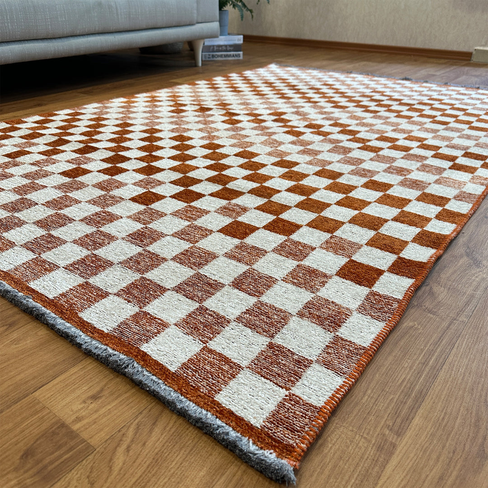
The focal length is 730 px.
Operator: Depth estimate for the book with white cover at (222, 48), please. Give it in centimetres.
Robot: Its depth is about 459.0cm.
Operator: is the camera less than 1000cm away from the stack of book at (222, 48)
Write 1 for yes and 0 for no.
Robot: 1
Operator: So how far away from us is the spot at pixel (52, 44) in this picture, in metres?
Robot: The camera is 3.448m from the spot at pixel (52, 44).
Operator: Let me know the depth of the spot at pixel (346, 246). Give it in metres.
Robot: Roughly 2.518m from the viewpoint.
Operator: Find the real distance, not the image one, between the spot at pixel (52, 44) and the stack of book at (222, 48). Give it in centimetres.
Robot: Roughly 140.5cm in a straight line.
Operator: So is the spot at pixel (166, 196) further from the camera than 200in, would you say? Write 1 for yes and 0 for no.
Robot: 0
